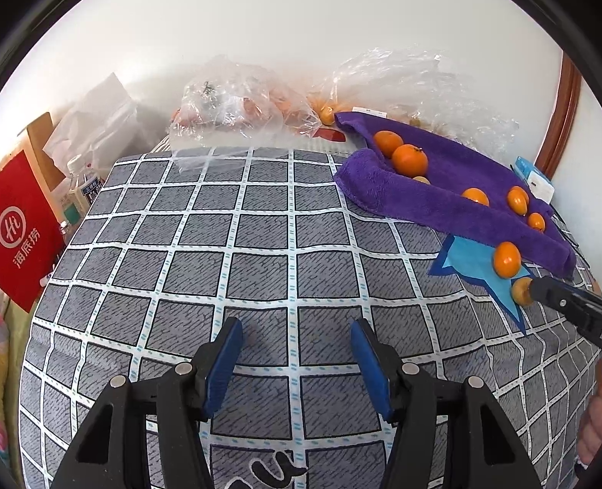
Q1. What's the camera's distance to the grey checked cloth at (x=262, y=257) in cm?
A1. I'd say 15.1 cm.

Q2. Do you think the spot at (x=196, y=319) or the spot at (x=127, y=221) is closer to the camera?
A2. I'd say the spot at (x=196, y=319).

Q3. What depth does the camera see the spot at (x=369, y=336) at in cm?
A3. I'd say 9.4 cm.

Q4. The spot at (x=455, y=123) is how far from the camera in cm?
A4. About 34.2 cm.

Q5. Depth estimate for the spot at (x=465, y=167), please. (Unit: cm)
A5. It's roughly 30.6 cm from the lens.

Q6. Estimate depth: the spot at (x=264, y=230). (Unit: cm)
A6. That's 16.7 cm.

